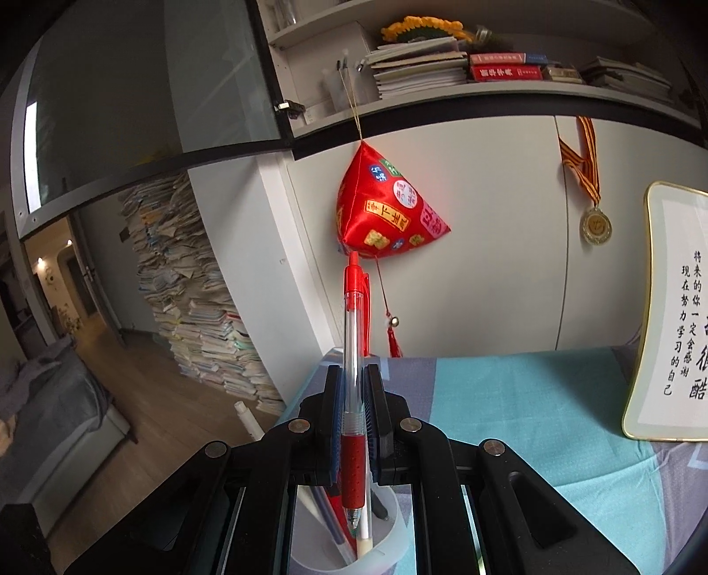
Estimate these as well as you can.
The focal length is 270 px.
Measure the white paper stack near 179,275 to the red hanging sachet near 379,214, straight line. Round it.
Around 0.92 m
